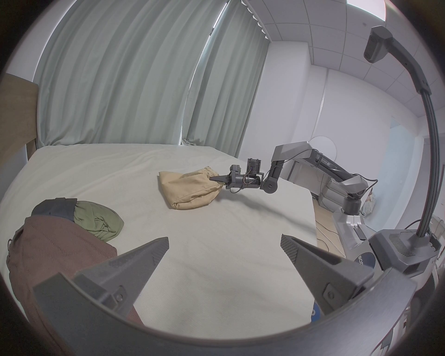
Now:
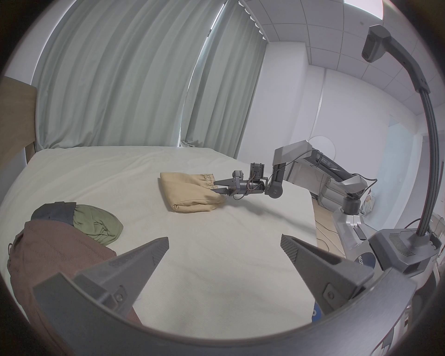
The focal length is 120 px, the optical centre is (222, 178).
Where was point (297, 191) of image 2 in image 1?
[296, 189]
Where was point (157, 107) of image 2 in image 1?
[159, 105]
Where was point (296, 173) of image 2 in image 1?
[297, 173]
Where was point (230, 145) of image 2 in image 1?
[231, 144]
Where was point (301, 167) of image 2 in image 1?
[302, 167]
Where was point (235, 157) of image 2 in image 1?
[236, 156]
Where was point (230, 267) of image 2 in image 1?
[229, 265]
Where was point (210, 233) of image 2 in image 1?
[210, 231]
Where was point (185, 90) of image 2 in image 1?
[187, 88]
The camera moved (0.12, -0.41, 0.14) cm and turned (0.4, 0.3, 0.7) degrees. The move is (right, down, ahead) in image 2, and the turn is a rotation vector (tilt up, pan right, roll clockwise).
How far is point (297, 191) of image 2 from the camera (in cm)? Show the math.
In image 1: (296, 189)
Lens distortion: too large to triangulate
Estimated depth ≈ 94.2 cm
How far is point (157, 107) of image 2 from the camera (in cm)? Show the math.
In image 1: (159, 105)
Lens distortion: too large to triangulate
Estimated depth ≈ 98.6 cm
